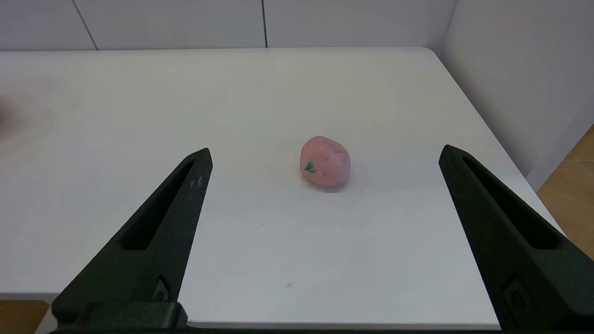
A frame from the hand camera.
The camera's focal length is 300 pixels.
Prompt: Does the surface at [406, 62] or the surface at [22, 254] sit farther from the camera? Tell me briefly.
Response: The surface at [406, 62] is farther.

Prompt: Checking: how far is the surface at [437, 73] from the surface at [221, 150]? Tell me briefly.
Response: approx 41.5 centimetres

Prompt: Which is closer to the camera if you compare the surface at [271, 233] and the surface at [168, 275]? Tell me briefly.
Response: That would be the surface at [168, 275].

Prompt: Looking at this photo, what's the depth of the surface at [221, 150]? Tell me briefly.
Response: Around 39.2 centimetres.

